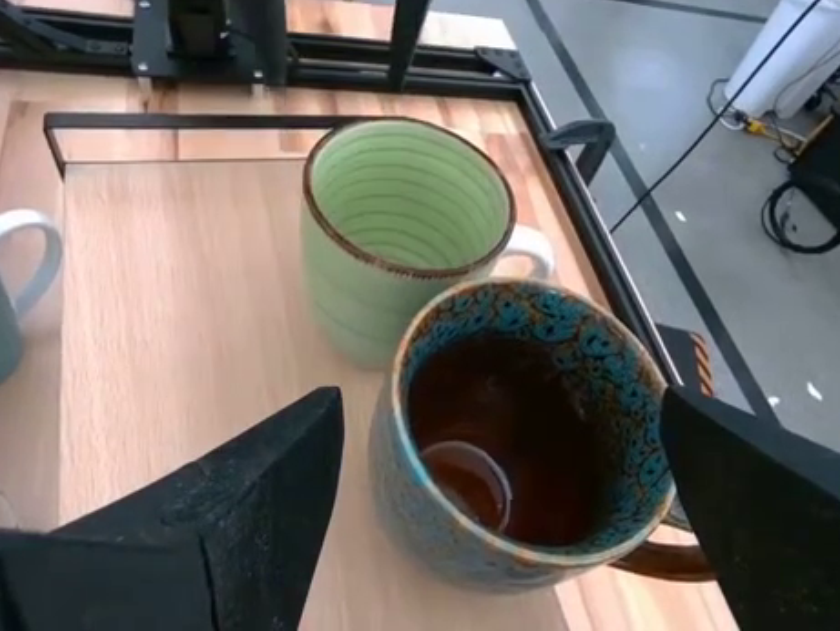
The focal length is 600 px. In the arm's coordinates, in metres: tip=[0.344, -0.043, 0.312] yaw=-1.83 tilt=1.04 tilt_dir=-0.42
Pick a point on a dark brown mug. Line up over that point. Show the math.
Dark brown mug: at (522, 433)
Spot straight below the gripper: (372, 610)
Error right in the picture ≈ 0.056 m
Error up in the picture ≈ 0.067 m
Picture right, in the arm's axes = (cos(yaw), sin(yaw)) = (cos(-1.83), sin(-1.83)) = (-0.256, -0.967)
Picture up, in the arm's axes = (-sin(yaw), cos(yaw)) = (0.967, -0.256)
Move = error right · picture right + error up · picture up = 0.056 · (-0.256, -0.967) + 0.067 · (0.967, -0.256) = (0.050, -0.071) m
Goal = tip + move = (0.344, -0.043) + (0.050, -0.071) = (0.394, -0.114) m
Length of the move = √(0.050² + (-0.071)²) = 0.087 m
Lined up before moving (within 0.02 m)? 0.087 ≥ 0.02, so no
